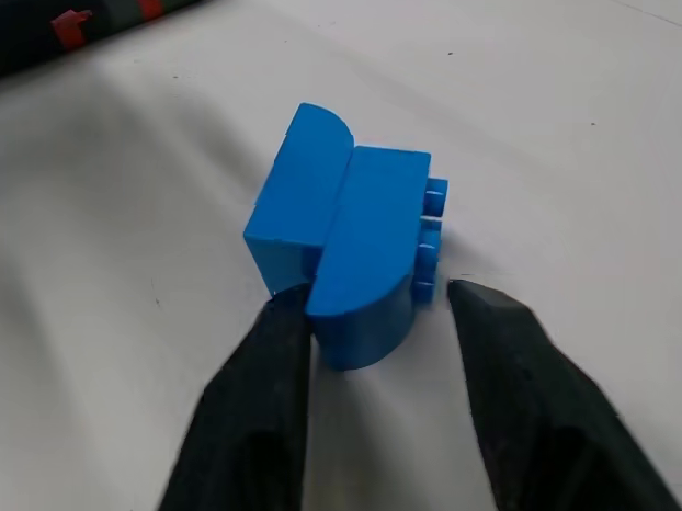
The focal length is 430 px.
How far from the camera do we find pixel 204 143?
16.0cm

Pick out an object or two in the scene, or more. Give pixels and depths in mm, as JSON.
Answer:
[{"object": "blue plastic block", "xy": [342, 240], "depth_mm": 90}]

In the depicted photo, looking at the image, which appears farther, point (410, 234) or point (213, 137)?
point (213, 137)

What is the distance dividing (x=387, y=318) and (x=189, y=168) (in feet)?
0.325

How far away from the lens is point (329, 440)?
0.307ft

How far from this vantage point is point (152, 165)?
15.5 centimetres

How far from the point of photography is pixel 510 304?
0.079 meters

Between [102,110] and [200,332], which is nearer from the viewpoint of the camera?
[200,332]

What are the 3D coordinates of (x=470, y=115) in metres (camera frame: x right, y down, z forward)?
(0.047, -0.051, 0.156)

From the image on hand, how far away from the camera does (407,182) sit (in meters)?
0.100

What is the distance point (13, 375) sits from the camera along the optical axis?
0.111 metres

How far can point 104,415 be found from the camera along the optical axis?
10.3 centimetres

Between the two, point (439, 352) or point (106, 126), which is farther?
point (106, 126)

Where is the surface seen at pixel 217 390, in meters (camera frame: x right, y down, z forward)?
(-0.019, 0.021, 0.065)

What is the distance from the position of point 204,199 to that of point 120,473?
0.273ft

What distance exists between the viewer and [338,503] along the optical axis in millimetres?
86

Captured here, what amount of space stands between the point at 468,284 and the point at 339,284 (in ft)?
0.096
